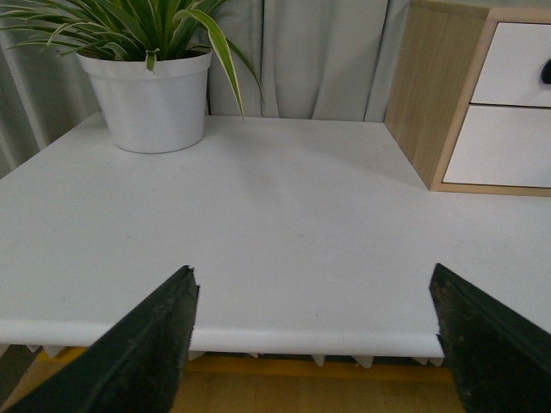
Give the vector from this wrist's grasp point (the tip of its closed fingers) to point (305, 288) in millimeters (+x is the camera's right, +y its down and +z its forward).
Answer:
(16, 49, 200)

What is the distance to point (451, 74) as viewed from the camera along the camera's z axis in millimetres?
399

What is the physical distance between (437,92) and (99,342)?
1.562ft

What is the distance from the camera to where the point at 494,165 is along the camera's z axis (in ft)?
1.391

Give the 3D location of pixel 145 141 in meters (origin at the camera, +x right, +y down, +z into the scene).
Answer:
(-0.194, -0.104, 0.511)

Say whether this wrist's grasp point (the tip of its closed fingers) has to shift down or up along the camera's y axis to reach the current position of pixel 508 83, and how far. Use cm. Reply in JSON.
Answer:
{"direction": "up", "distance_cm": 15.6}

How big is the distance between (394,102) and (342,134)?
10.5cm

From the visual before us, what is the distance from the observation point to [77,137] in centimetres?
59.1

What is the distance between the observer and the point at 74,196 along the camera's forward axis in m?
0.422

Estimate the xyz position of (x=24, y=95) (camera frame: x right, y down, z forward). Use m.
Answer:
(-0.412, -0.191, 0.559)

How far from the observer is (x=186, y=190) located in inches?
17.37

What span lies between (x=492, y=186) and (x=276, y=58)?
39.2cm

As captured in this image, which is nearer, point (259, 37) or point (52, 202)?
point (52, 202)

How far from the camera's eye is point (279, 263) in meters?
0.328

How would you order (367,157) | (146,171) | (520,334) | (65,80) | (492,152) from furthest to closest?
(65,80) > (367,157) > (146,171) > (492,152) > (520,334)

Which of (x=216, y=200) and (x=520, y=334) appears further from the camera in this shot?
(x=216, y=200)

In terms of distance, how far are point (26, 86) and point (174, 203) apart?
37.0cm

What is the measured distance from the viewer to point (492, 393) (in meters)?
0.074

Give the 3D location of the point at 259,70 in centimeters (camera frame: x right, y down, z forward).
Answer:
(-2.8, -24.8, 60.4)

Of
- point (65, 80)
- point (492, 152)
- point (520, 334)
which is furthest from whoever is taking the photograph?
point (65, 80)

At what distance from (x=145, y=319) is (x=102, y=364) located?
0.51 inches

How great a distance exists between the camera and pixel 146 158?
51.7cm

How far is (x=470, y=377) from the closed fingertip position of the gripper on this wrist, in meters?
0.047

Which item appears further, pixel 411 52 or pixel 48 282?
pixel 411 52

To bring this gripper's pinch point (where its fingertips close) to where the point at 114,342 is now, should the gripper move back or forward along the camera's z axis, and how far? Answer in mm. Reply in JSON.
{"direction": "back", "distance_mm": 35}

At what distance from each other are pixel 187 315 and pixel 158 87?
437 mm

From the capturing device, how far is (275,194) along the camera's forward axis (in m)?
0.439
